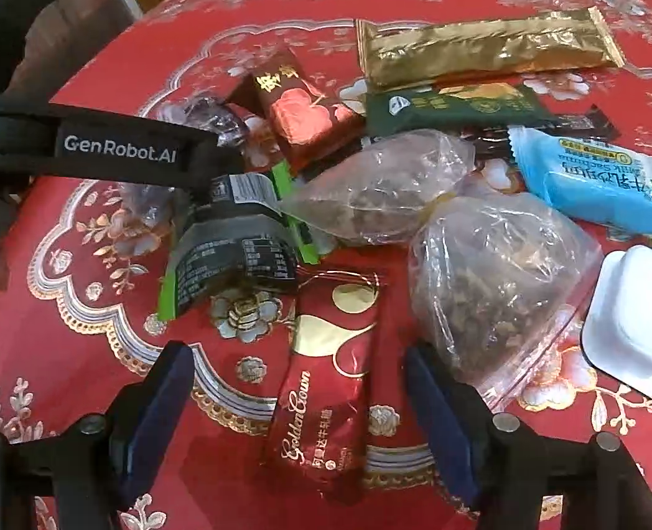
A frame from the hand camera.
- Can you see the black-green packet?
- Yes
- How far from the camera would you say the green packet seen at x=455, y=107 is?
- Around 15.6 centimeters.
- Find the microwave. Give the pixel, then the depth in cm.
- I can't find the microwave in this picture.
